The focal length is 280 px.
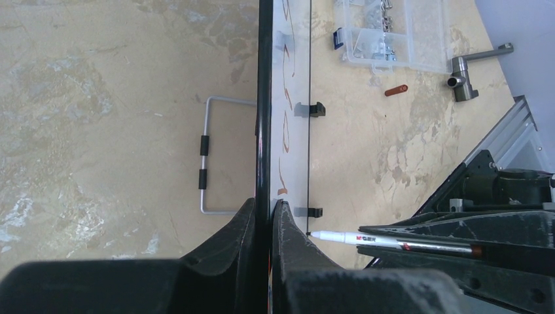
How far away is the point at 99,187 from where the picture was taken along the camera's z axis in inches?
12.56

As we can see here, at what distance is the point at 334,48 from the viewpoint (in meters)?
0.450

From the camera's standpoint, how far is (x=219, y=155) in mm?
375

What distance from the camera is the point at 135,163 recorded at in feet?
1.097

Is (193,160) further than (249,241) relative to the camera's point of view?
Yes

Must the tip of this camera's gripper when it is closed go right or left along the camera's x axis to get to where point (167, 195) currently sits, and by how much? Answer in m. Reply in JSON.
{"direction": "left", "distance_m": 0.134}

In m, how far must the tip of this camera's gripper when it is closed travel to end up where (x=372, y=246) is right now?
0.123

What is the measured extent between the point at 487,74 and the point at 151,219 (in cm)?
73.0

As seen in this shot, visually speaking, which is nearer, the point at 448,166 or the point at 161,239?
the point at 161,239

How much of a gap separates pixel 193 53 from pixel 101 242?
255mm

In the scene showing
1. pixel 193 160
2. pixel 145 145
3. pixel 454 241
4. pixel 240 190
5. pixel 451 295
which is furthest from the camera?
pixel 240 190

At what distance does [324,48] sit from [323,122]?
119 mm

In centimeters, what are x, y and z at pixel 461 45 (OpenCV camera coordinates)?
(37.7, -24.0, 58.5)

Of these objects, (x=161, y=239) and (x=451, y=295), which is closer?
(x=451, y=295)

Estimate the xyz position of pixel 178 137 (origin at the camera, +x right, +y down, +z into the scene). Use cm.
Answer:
(-13.1, -2.8, 35.5)

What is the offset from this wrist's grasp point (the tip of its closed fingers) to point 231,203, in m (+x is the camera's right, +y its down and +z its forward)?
(-0.061, 0.036, 0.232)

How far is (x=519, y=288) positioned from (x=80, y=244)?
15.56 inches

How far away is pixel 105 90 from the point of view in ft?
1.062

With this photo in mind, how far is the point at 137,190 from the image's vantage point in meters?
0.335

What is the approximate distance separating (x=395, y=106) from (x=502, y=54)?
0.347 m

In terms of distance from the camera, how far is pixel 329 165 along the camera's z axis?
1.464 feet

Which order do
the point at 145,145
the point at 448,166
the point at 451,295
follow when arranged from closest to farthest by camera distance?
the point at 451,295, the point at 145,145, the point at 448,166

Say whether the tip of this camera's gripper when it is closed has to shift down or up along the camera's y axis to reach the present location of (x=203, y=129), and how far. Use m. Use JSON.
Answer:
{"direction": "up", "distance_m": 0.063}

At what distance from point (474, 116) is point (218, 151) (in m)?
0.553

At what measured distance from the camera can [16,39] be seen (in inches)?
11.53

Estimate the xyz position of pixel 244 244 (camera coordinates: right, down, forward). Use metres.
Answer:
(-0.012, 0.026, 0.087)

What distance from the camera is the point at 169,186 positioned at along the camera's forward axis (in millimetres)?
349
